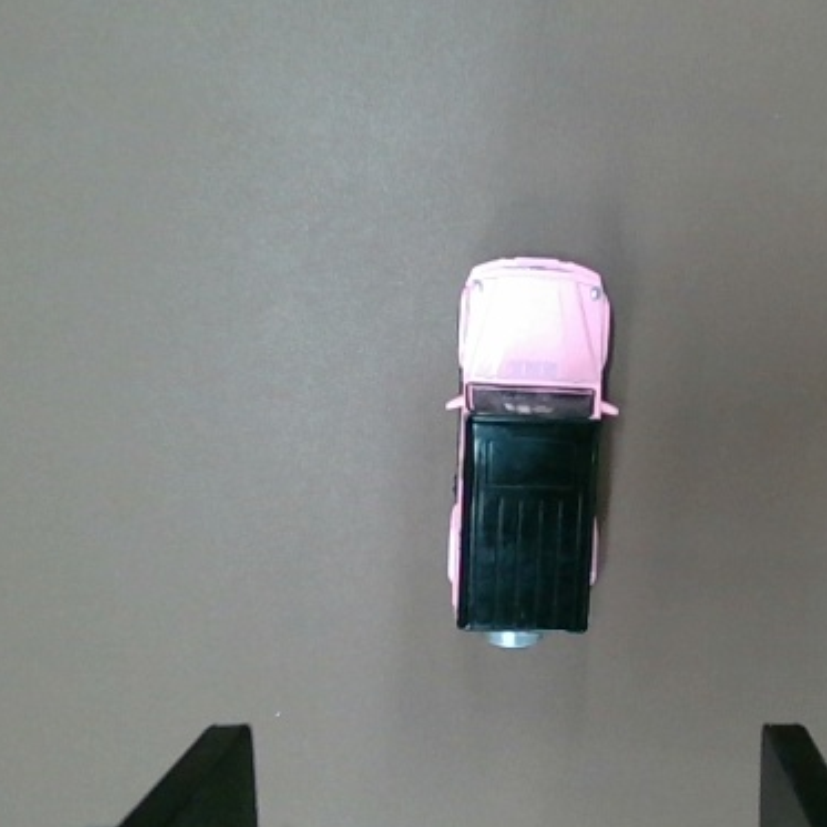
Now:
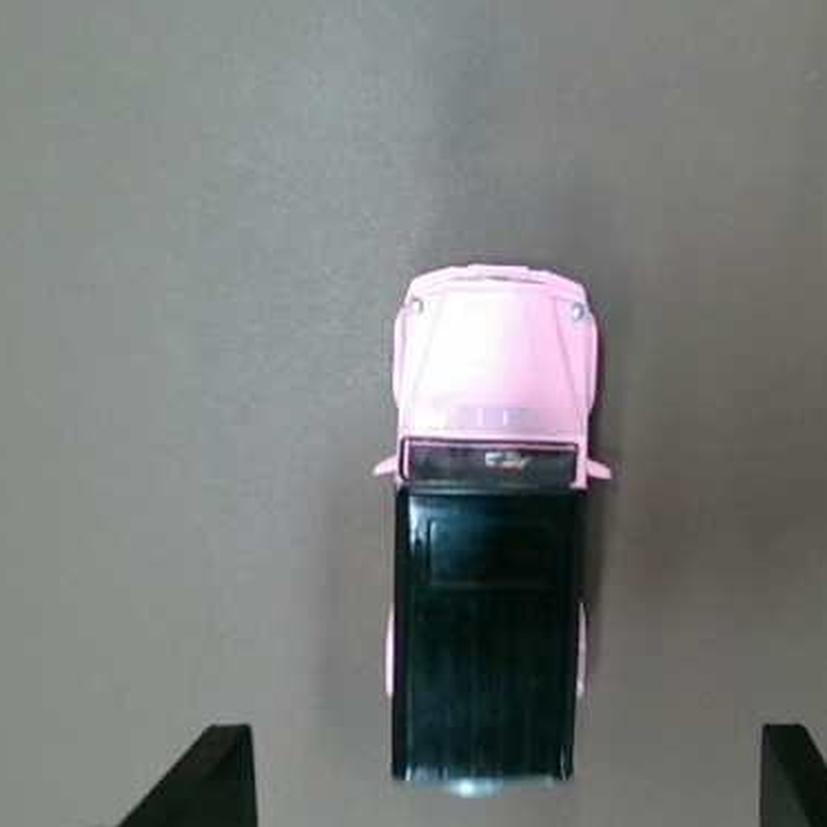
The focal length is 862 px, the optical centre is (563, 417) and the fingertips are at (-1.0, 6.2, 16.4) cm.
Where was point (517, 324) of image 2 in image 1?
[551, 302]
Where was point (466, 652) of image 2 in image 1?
[513, 536]
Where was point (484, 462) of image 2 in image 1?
[526, 401]
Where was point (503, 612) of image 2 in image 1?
[541, 507]
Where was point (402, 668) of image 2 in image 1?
[466, 547]
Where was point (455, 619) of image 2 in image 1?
[505, 511]
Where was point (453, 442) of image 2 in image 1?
[503, 387]
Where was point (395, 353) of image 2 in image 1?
[460, 322]
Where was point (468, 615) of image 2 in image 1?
[515, 509]
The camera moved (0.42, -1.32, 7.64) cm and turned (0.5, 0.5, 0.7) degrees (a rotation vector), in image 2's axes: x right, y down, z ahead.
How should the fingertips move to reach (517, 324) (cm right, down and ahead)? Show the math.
In image 1: (551, 302)
Lens distortion: small
Without the rotation = (551, 302) rotated by (-0.5, -0.5, -0.7) degrees = (542, 310)
Disparity in x = 542 − 517 = 25 px
Pixels from centre = 542 − 563 = -21 px
Depth = (focal length × move right − pixels from centre × move ahead) / disparity = (862 × 0.42 − (-21) × 7.64) / 25 = (362.04 − (-160.44)) / 25 = 522.48 / 25 = 20.9 cm
Right of the camera = (x − centre x) × depth / focal length = (517 − 563) × 20.9 / 862 = -1.1 cm
Down from the camera = (y − centre y) × depth / focal length = (324 − 417) × 20.9 / 862 = -2.3 cm
From the fingertips = (right, down, depth) − fingertips = (-1.1, -2.3, 20.9) − (-1.0, 6.2, 16.4) = (-0.1, -8.5, 4.5) cm
Between the fingers? no
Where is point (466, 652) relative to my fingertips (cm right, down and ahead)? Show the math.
In image 1: (513, 536)
Lens distortion: small
Without the rotation = (513, 536) rotated by (-0.5, -0.5, -0.7) degrees = (507, 544)
Disparity in y = 544 − 652 = -108 px
Pixels from centre = 544 − 417 = 127 px
Depth = (focal length × move down − pixels from centre × move ahead) / disparity = (862 × (-1.32) − 127 × 7.64) / (-108) = (-1137.84 − 970.28) / (-108) = -2108.12 / (-108) = 19.5 cm
Right of the camera = (x − centre x) × depth / focal length = (466 − 563) × 19.5 / 862 = -2.2 cm
Down from the camera = (y − centre y) × depth / focal length = (652 − 417) × 19.5 / 862 = 5.3 cm
From the fingertips = (right, down, depth) − fingertips = (-2.2, 5.3, 19.5) − (-1.0, 6.2, 16.4) = (-1.2, -0.9, 3.1) cm
Between the fingers? no
